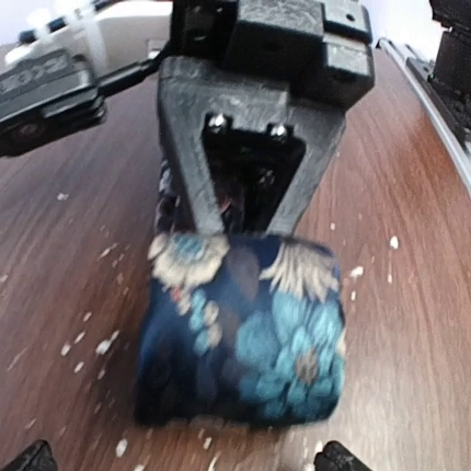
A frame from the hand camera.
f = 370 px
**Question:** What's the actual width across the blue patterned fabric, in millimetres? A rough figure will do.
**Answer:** Just about 44 millimeters.

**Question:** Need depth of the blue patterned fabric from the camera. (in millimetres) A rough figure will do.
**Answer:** About 74 millimeters.

